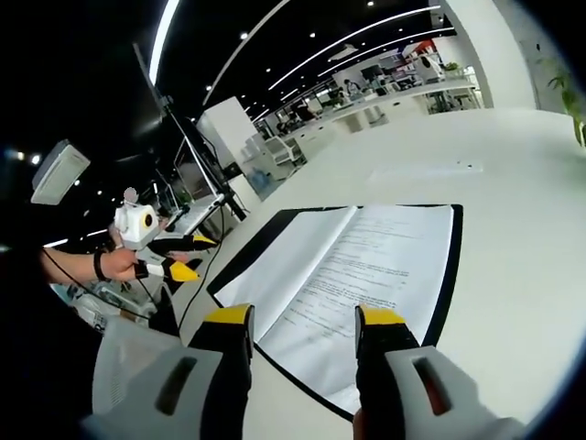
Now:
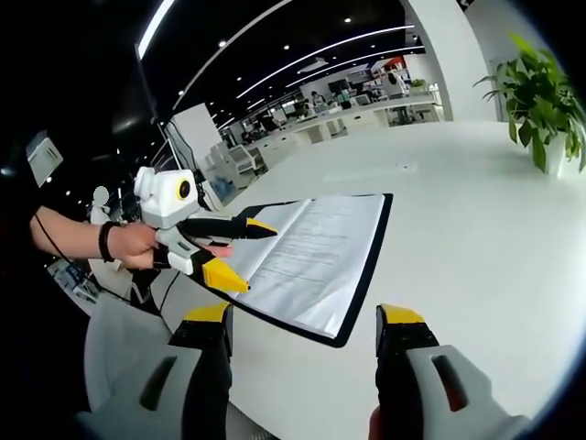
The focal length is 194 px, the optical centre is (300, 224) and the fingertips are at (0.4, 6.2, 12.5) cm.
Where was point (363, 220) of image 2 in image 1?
[430, 242]
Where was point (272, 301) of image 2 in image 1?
[303, 361]
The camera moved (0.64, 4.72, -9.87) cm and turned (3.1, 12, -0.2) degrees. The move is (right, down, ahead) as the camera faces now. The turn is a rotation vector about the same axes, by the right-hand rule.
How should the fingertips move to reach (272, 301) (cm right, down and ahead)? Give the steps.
In image 1: (303, 361)
Lens distortion: too large to triangulate
Depth: about 26.5 cm
Right of the camera: about -4.1 cm
Down from the camera: about 11.2 cm
Offset = (right, down, depth) - fingertips = (-4.1, 11.2, 26.5) - (0.4, 6.2, 12.5) = (-4.5, 5.0, 14.0) cm
Between the fingers? no
